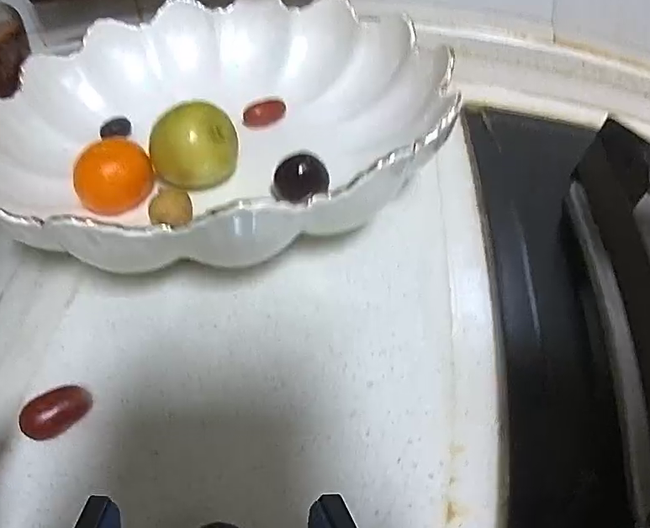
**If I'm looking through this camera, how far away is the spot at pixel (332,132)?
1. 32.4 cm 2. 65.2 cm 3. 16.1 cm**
1

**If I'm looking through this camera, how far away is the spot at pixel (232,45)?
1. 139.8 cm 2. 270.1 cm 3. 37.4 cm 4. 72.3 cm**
3

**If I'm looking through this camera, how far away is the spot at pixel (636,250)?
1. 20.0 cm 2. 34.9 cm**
1

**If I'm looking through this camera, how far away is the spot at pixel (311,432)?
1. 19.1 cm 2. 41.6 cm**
1

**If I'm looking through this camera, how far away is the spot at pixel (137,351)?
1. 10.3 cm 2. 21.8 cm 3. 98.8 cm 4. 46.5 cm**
2

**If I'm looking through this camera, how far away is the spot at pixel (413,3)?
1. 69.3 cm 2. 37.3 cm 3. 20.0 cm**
2

